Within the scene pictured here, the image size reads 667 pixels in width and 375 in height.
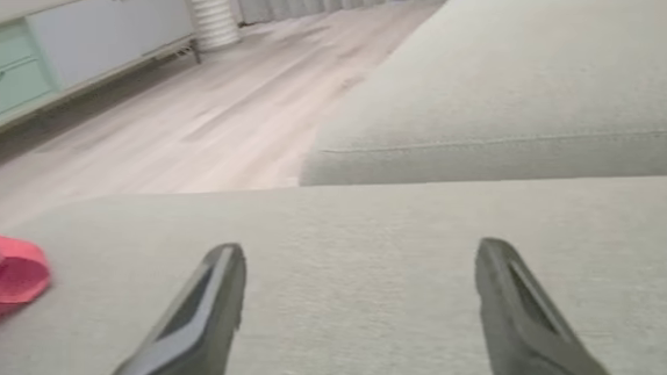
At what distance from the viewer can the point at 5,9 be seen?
261.0 centimetres

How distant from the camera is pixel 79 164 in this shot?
2002 mm

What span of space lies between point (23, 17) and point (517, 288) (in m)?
2.597

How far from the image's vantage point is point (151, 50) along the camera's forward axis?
2926mm

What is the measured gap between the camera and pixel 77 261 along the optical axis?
1.359ft

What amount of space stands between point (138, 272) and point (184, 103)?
2212mm

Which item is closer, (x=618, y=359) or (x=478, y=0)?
(x=618, y=359)

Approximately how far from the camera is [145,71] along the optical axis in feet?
11.159

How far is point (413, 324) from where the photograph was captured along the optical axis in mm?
253

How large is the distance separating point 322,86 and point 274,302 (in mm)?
1973

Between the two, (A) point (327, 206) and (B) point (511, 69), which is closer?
(A) point (327, 206)

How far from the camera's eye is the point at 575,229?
298 millimetres

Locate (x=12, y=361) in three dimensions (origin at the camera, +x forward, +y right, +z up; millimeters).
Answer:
(308, -174, -94)

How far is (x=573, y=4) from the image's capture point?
82.9 cm

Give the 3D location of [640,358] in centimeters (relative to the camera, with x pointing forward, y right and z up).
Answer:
(20.3, 11.3, -6.3)

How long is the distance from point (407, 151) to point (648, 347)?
1.282 feet

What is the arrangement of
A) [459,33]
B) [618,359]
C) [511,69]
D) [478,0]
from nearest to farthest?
[618,359] < [511,69] < [459,33] < [478,0]

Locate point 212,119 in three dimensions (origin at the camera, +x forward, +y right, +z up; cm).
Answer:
(212.8, -44.4, 25.0)

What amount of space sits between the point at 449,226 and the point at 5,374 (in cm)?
25.4

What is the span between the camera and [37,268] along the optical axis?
385 mm

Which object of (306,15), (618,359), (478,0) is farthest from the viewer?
(306,15)

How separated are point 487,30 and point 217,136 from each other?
127.1 centimetres

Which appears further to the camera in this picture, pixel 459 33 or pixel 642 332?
pixel 459 33
